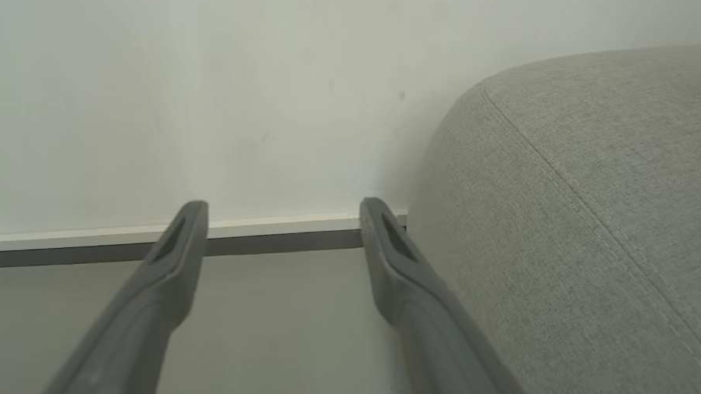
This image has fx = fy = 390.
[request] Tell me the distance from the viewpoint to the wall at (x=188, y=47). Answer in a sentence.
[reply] The camera sees the wall at (x=188, y=47) at a depth of 394 mm.
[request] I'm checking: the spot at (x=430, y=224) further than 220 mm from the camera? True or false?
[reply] True.
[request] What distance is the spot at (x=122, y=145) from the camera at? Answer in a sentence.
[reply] The camera sees the spot at (x=122, y=145) at a depth of 463 mm.
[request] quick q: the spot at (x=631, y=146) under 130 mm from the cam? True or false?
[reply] False.
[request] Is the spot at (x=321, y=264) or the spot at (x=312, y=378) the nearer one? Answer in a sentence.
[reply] Between the spot at (x=321, y=264) and the spot at (x=312, y=378), the one that comes first in depth is the spot at (x=312, y=378).
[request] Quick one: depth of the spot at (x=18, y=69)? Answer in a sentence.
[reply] The distance between the lens and the spot at (x=18, y=69) is 379 mm.
